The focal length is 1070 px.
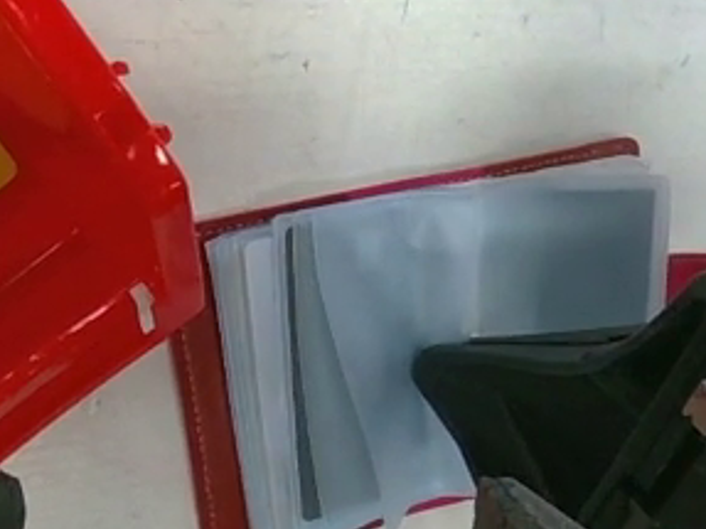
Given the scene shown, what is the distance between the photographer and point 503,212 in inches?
12.61

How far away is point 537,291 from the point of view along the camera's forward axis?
1.080 feet

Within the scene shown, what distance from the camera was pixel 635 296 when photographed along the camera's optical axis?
347 mm

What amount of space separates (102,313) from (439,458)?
13.1 centimetres

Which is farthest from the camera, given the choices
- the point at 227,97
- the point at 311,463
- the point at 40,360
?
the point at 311,463

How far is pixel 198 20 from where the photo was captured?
0.28 meters

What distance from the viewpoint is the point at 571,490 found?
261 mm

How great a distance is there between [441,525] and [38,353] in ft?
0.54

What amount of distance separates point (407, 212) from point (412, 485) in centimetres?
8.3

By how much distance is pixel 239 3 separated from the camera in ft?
0.93

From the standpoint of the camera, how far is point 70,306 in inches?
9.35

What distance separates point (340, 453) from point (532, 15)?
14.0 cm

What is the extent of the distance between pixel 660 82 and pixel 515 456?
141mm

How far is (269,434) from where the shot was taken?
0.986 ft

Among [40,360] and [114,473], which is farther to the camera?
[114,473]

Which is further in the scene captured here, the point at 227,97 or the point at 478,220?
the point at 478,220

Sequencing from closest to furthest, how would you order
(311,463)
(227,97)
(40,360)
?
(40,360) < (227,97) < (311,463)

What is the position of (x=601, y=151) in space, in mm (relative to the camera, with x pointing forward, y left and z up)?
(345, -77, 35)

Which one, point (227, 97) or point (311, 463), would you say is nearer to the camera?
point (227, 97)

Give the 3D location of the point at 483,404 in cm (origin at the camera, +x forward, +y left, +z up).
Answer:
(28.6, -3.4, -3.8)

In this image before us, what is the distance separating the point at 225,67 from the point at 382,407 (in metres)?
0.10

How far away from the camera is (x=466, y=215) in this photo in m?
0.31

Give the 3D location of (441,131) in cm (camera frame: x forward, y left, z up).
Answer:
(31.7, -2.5, 3.8)
